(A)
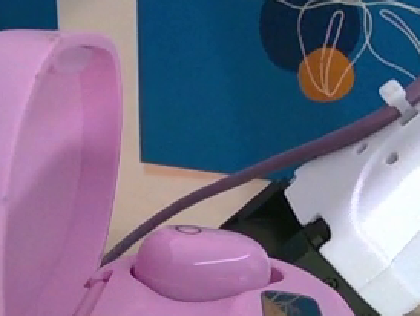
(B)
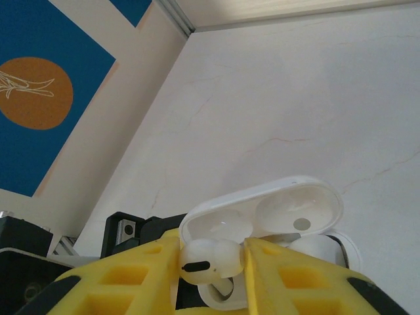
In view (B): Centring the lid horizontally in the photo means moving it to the left.
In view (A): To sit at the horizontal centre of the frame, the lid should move right.
